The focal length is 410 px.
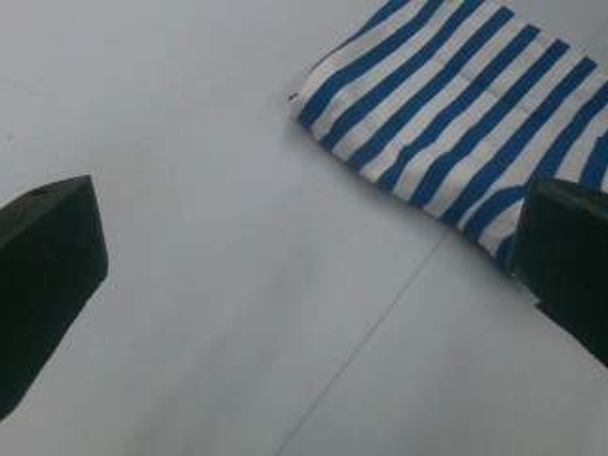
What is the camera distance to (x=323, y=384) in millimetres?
171

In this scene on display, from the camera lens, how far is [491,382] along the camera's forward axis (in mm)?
182

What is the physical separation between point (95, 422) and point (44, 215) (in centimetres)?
12.1

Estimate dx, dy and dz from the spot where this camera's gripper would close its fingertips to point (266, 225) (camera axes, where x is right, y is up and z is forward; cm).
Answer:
(-1.6, -0.3, 9.3)

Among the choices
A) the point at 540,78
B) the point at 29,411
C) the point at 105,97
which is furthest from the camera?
the point at 540,78

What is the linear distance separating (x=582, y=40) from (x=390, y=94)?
0.552 feet

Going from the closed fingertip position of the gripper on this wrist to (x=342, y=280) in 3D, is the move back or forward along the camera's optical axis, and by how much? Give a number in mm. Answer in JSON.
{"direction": "forward", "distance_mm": 86}

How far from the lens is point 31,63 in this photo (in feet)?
0.739

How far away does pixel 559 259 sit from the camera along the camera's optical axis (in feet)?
0.254

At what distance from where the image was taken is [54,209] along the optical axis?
68mm

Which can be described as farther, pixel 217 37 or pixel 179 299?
pixel 217 37

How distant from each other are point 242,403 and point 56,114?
0.580 ft

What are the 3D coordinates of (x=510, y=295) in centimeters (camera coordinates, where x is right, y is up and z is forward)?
(9.8, -3.2, 20.2)

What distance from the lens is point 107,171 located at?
0.661ft

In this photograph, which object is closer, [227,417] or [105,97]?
[227,417]

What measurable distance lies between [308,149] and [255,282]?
0.081m

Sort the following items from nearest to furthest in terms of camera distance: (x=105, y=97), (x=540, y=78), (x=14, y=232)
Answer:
(x=14, y=232) → (x=105, y=97) → (x=540, y=78)

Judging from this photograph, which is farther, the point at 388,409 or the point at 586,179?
the point at 586,179

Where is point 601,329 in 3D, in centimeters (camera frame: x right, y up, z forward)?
(5.0, -1.7, 7.2)

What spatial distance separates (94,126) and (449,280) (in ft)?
0.648

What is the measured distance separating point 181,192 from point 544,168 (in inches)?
6.91

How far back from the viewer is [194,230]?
0.194m

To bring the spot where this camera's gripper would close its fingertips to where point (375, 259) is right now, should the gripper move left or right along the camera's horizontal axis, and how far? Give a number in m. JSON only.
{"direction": "right", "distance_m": 0.036}

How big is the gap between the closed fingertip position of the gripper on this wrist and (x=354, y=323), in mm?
93

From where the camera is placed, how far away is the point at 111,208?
193 mm

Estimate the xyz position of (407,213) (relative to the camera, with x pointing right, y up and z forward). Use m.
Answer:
(0.052, 0.007, 0.215)

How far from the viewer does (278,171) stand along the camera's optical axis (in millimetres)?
215
